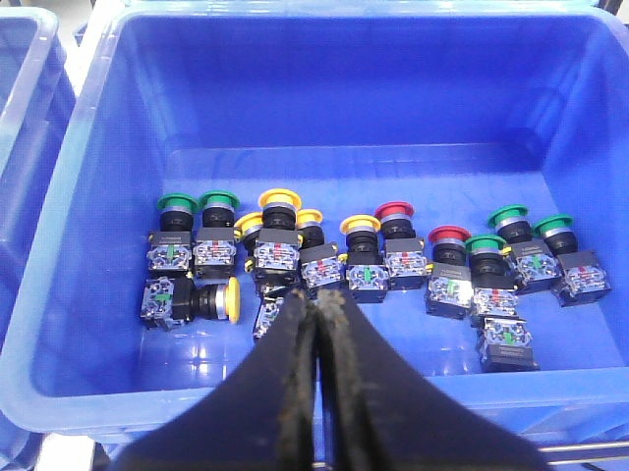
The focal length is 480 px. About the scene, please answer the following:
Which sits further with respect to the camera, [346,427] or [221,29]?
[221,29]

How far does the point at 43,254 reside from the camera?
0.845ft

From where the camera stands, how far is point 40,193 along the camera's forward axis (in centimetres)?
33.3

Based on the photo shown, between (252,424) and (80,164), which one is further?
(80,164)

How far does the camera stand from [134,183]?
0.39 m

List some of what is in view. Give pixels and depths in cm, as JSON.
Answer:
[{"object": "blue crate", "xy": [88, 187], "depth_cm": 30.5}]

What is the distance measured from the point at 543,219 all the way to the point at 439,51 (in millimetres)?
181

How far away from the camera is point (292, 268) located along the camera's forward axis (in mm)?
386

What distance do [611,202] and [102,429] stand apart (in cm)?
41.2

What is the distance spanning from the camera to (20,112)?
0.32 metres

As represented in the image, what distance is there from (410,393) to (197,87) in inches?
16.62

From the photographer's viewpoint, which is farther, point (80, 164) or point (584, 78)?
point (584, 78)

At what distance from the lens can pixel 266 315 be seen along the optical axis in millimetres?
385

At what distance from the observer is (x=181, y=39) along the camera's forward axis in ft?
1.33

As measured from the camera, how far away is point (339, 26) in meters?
0.41

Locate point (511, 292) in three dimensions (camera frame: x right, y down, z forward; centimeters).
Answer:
(16.3, 6.5, 40.5)

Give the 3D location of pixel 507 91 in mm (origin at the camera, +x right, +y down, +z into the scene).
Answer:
(189, -122, 481)

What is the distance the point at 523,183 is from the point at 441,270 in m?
0.17
